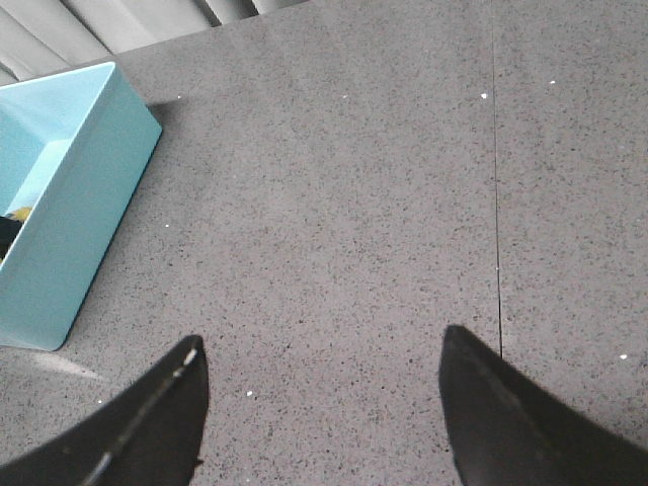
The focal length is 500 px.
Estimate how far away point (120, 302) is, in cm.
51.1
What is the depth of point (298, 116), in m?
0.558
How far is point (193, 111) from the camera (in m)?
0.640
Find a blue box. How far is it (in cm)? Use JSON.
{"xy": [79, 136], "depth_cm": 51.8}
